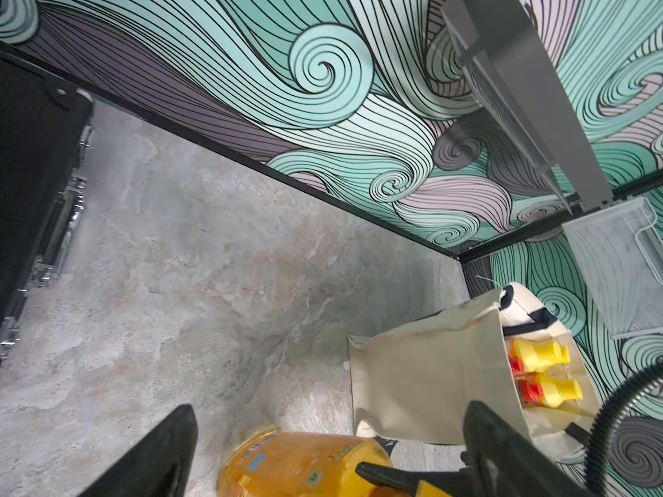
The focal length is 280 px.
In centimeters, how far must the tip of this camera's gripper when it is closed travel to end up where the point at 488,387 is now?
29.3

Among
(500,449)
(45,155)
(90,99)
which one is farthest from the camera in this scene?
(90,99)

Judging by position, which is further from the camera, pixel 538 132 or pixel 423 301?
pixel 423 301

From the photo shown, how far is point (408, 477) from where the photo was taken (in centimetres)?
19.3

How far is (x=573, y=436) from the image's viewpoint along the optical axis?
1.357 ft

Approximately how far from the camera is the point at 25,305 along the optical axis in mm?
257

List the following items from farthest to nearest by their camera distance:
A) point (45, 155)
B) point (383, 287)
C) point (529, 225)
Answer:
1. point (529, 225)
2. point (383, 287)
3. point (45, 155)

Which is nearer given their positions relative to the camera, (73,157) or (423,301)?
(73,157)

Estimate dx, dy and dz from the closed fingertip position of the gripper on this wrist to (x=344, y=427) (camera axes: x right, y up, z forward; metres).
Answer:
(0.020, -0.207, 0.330)

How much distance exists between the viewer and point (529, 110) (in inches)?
11.58

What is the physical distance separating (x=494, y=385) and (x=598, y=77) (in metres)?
0.491

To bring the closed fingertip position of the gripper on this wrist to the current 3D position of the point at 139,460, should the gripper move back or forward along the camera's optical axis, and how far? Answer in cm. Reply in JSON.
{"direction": "back", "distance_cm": 2.7}

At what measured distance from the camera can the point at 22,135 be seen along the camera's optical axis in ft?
0.835

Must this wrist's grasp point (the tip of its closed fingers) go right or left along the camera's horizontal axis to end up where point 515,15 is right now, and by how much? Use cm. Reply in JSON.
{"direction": "right", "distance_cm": 16.9}

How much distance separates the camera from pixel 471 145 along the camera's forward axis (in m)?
0.567

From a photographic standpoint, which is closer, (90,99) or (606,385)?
(90,99)

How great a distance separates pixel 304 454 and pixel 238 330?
18.7 cm

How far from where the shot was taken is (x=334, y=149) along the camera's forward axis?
53.7 centimetres

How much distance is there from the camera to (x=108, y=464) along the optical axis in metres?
0.254

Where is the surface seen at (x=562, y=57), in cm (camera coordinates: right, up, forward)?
(34.2, 26.5, 41.9)

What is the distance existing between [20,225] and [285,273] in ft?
0.982

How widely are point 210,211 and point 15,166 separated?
0.648 feet

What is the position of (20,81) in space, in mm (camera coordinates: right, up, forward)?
(-299, 150, 268)

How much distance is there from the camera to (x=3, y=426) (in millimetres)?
224

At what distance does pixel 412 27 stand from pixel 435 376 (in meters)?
0.430

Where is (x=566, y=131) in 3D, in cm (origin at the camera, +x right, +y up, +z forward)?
(27.0, 12.5, 32.4)

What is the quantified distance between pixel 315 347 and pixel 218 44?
0.423 metres
